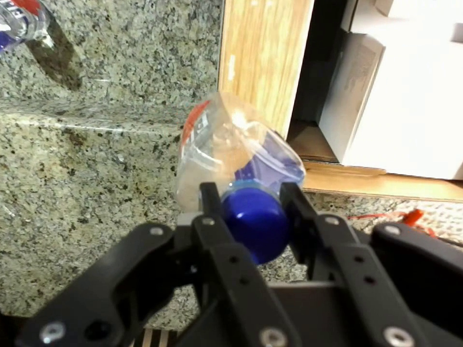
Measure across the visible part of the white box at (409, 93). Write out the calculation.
Actual size ≈ 14.9 cm
Edges: (402, 174), (414, 43)
Size in pixels = √((414 - 402)² + (174 - 43)²) = 132 px
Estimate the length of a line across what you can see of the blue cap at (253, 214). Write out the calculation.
Actual size ≈ 3.3 cm
Edges: (240, 189), (276, 257)
Size in pixels = √((276 - 240)² + (257 - 189)²) = 77 px
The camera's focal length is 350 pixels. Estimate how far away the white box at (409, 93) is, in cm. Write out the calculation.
Distance from the camera = focal length · actual size / size in pixels = 350 · 14.9 / 132 = 39.5 cm
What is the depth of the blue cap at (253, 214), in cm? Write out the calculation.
Distance from the camera = focal length · actual size / size in pixels = 350 · 3.3 / 77 = 15.0 cm
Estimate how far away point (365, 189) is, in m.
0.404
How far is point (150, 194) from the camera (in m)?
0.599
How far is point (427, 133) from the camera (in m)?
0.394
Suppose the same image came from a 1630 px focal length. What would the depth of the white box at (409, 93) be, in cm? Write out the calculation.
Distance from the camera = focal length · actual size / size in pixels = 1630 · 14.9 / 132 = 184.0 cm
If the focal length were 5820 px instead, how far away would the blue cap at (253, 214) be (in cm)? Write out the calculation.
Distance from the camera = focal length · actual size / size in pixels = 5820 · 3.3 / 77 = 249.4 cm
